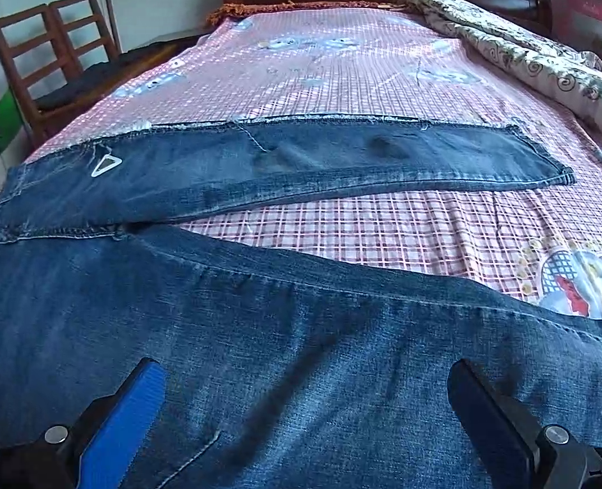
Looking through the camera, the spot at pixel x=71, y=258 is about 25 cm away.
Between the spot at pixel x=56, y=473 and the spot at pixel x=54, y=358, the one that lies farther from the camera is the spot at pixel x=54, y=358.
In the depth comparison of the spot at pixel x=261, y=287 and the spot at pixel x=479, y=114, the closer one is the spot at pixel x=261, y=287.
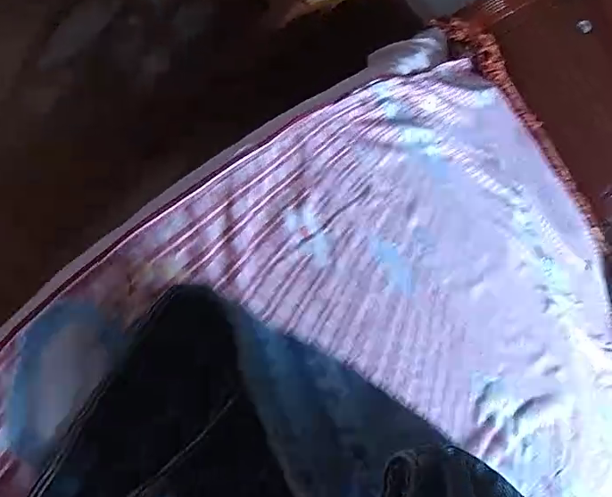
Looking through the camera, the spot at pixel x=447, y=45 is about 134 cm away.
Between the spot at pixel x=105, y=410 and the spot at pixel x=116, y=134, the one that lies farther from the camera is the spot at pixel x=116, y=134.
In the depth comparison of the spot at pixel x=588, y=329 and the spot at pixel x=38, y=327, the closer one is the spot at pixel x=38, y=327.
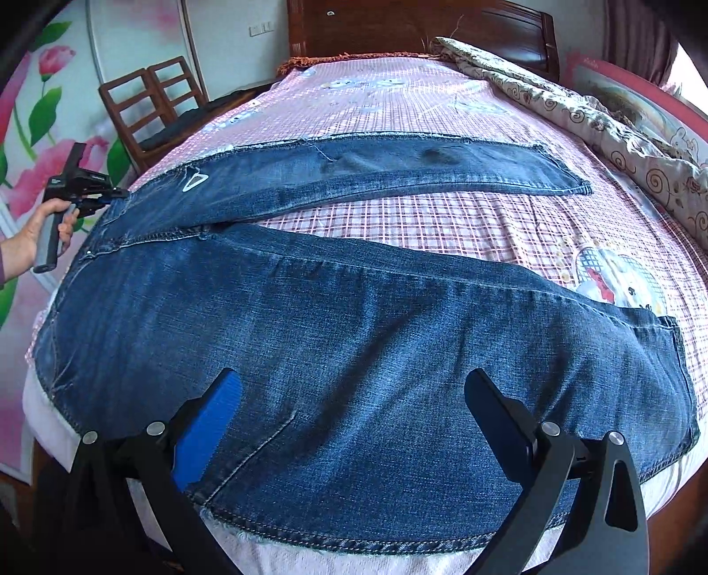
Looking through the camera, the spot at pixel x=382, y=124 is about 41 cm away.
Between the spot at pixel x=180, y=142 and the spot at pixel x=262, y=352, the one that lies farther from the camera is the spot at pixel x=180, y=142.
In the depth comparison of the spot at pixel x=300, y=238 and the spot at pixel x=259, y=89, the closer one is the spot at pixel x=300, y=238.
